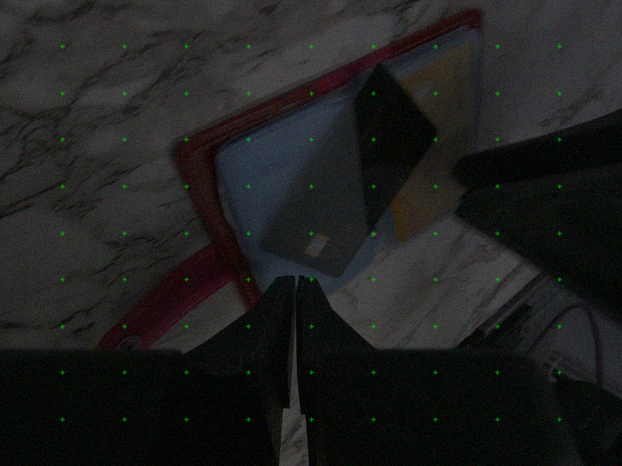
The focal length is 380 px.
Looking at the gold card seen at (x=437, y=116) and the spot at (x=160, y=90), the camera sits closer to the spot at (x=160, y=90).
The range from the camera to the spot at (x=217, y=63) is 4.8 inches.
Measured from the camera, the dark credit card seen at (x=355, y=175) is 6.4 inches away.
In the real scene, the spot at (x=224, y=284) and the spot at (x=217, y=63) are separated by 3.3 inches, point to point.
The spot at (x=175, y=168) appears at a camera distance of 5.0 inches.
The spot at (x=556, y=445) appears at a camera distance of 1.2 inches.
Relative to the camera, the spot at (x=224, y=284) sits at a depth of 6.3 inches.
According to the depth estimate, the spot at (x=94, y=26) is 3.9 inches from the camera.
